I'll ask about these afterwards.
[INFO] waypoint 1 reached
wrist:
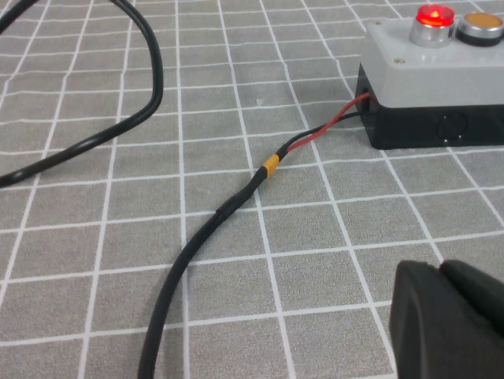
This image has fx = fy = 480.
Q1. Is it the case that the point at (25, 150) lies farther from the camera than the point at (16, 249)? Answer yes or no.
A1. yes

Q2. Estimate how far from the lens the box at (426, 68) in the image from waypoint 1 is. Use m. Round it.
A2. approximately 0.31 m

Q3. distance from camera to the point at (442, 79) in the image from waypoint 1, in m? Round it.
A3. approximately 0.32 m

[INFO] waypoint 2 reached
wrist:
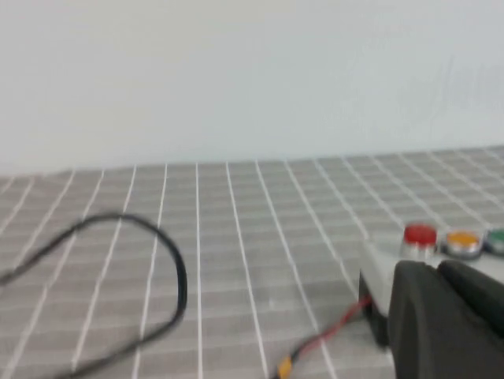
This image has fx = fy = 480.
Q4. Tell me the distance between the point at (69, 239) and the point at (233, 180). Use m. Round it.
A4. approximately 0.26 m

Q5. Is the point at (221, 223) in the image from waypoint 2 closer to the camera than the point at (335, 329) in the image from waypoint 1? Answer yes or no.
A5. no

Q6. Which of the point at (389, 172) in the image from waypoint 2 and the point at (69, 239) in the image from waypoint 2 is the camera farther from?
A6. the point at (389, 172) in the image from waypoint 2

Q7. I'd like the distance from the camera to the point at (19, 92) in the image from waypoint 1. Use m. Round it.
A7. approximately 0.43 m

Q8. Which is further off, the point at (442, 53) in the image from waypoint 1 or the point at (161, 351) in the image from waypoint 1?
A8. the point at (442, 53) in the image from waypoint 1

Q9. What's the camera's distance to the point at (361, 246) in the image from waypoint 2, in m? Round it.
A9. approximately 0.41 m

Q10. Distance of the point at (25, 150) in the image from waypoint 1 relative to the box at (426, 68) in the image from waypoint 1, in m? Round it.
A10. approximately 0.29 m

